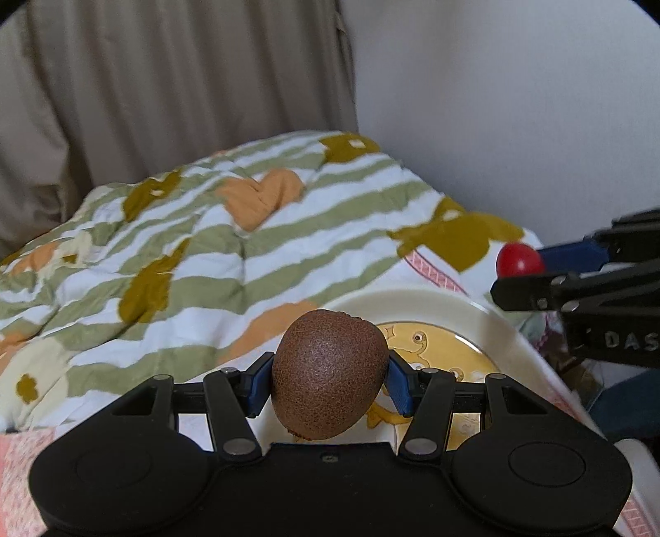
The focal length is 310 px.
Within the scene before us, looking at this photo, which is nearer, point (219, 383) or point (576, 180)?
point (219, 383)

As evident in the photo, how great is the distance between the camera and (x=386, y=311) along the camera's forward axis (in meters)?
0.247

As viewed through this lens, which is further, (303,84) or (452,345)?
(303,84)

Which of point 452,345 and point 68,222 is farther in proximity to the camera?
point 68,222

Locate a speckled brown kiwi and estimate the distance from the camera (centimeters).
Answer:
(330,376), 12.0 centimeters

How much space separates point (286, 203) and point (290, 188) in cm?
4.3

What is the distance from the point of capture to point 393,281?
11.96 inches

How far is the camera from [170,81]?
0.821 m

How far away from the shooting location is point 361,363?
4.95 inches

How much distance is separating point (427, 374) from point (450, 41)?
0.855 m

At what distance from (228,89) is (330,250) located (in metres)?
0.869

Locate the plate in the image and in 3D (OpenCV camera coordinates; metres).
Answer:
(433,304), at (0.084, 0.013, 0.240)

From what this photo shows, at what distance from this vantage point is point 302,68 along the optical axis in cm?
102.0

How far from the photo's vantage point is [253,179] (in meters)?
0.844

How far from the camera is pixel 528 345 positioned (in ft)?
0.632

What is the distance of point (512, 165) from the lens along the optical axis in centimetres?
61.7

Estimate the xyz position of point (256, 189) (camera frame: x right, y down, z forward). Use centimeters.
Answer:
(-18.8, -25.2, 74.5)

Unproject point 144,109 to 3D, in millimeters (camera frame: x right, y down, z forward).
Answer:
(-691, -665, 852)

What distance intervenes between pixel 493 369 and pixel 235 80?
1.228 meters
